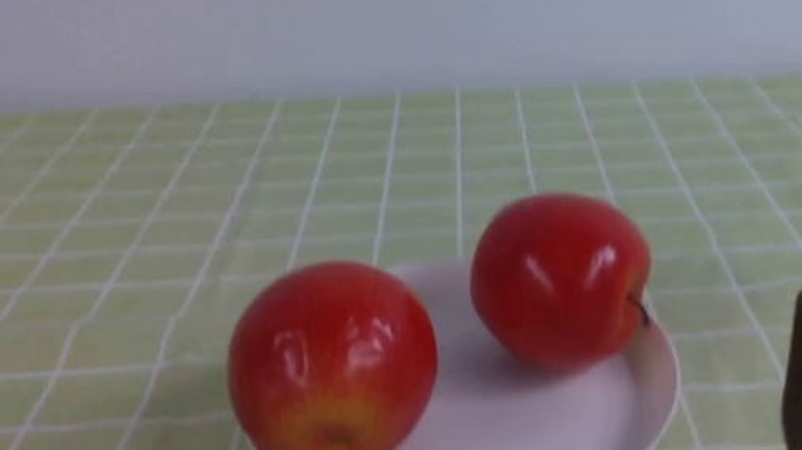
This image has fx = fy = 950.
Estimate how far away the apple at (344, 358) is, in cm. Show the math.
Real size ~ 8.2 cm
Edge pixels: (237, 420), (427, 312)
Apparent size = sqrt((427 - 237)**2 + (420 - 312)**2) = 219 px
Distance = focal length * real size / apparent size = 950 * 8.2 / 219 = 35.6 cm
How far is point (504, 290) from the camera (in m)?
0.400
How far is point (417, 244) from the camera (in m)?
0.559
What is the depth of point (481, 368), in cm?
44.6
